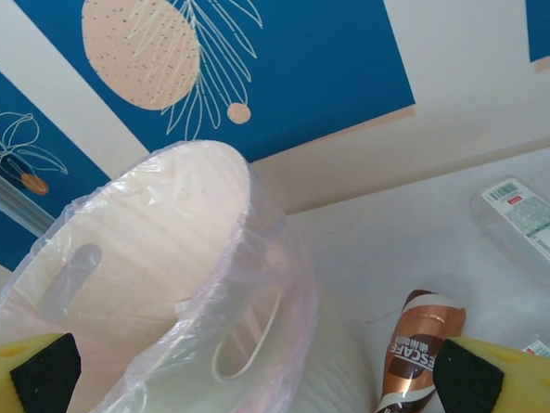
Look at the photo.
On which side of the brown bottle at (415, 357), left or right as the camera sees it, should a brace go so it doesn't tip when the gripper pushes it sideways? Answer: right
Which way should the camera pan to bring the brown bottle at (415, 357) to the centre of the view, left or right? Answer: right
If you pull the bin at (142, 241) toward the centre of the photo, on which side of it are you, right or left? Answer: right
